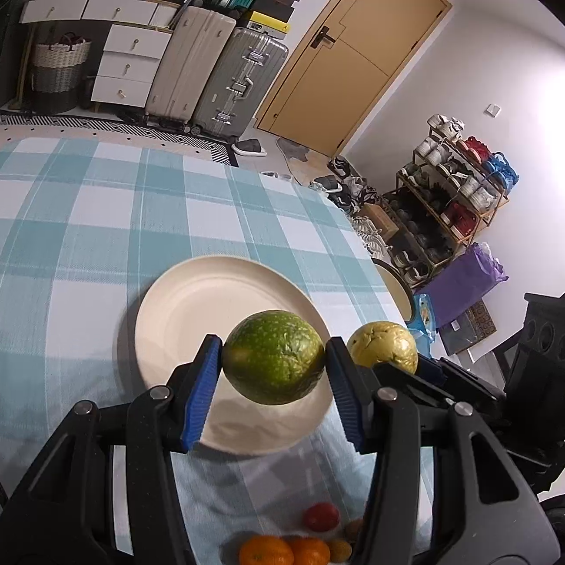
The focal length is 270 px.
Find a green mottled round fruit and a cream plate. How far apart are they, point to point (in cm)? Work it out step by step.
Green mottled round fruit: at (274, 363), depth ≈ 11.2 cm
Cream plate: at (203, 313), depth ≈ 28.3 cm
Offset across the image ≈ 7.8 cm
Depth offset = 28.3 − 11.2 = 17.1 cm
Distance = √(offset across the image² + depth offset²) = √(7.8² + 17.1²) = 18.8 cm
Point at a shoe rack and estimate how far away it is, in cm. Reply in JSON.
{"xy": [450, 204], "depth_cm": 148.9}
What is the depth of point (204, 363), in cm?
9.7
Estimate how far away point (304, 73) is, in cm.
188.5
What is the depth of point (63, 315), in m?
0.199
